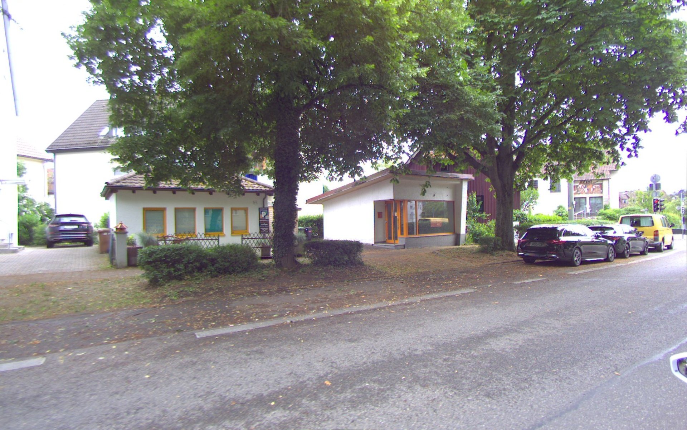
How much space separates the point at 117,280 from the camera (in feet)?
26.5

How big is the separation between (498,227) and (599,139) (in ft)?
15.7

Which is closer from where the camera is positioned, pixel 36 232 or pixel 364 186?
pixel 364 186

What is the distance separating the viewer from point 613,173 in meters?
54.4

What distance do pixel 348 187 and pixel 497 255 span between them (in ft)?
32.2

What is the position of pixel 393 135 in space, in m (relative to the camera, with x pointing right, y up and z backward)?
(1.13, 1.90, -8.46)

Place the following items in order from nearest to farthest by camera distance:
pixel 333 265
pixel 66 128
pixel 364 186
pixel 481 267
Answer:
pixel 333 265
pixel 481 267
pixel 364 186
pixel 66 128

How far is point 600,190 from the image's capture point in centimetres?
5322

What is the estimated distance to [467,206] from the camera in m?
23.5

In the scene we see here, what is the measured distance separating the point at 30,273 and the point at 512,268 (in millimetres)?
13233

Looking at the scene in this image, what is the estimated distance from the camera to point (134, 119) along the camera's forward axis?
26.8ft

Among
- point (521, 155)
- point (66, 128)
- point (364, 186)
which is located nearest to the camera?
point (521, 155)

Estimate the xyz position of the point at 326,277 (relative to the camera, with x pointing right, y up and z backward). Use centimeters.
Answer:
(-48, -146, -887)

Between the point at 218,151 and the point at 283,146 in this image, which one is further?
the point at 218,151

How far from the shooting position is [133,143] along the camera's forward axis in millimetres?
8262

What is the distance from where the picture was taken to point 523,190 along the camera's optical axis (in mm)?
30818

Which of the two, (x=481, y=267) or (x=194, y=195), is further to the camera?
(x=194, y=195)

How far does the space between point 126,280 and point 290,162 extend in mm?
4694

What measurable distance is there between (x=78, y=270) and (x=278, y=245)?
5616 mm

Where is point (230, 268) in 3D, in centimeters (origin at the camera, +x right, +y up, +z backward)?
(-282, -119, -858)

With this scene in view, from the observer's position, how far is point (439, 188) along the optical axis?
2076 centimetres

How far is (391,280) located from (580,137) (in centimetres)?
1014

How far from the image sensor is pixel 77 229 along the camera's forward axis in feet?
55.9
